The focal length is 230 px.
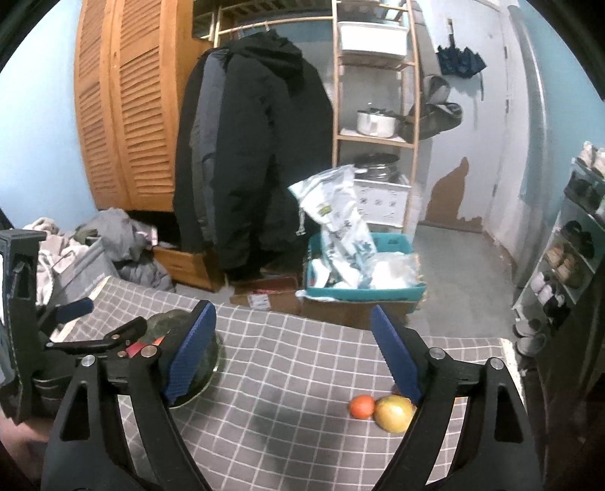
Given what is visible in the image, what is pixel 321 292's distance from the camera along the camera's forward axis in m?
0.619

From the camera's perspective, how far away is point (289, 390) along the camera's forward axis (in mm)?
362

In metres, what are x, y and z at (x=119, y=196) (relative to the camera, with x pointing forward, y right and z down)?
(0.876, -0.834, -0.231)

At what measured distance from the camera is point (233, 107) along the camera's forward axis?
21.75 inches

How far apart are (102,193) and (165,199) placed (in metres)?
0.510

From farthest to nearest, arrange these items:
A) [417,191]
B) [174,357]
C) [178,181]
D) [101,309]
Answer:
[417,191] > [178,181] > [101,309] > [174,357]

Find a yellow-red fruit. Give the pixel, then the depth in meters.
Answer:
(393, 414), 0.271 meters

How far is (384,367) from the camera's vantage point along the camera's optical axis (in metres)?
0.394

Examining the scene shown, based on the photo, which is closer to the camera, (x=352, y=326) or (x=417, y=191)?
(x=352, y=326)

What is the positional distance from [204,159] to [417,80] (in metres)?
0.753

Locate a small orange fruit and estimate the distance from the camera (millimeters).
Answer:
[361,406], 305 millimeters

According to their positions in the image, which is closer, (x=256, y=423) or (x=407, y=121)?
(x=256, y=423)

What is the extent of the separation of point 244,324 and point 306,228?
1.214 ft

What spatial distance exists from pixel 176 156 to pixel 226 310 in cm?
52.3

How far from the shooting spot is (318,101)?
0.776 m

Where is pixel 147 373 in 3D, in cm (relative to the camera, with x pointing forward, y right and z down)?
(5.8, -4.9, 4.3)

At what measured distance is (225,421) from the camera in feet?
0.951

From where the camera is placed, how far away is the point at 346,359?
41.7cm

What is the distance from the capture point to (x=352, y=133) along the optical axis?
2.515ft
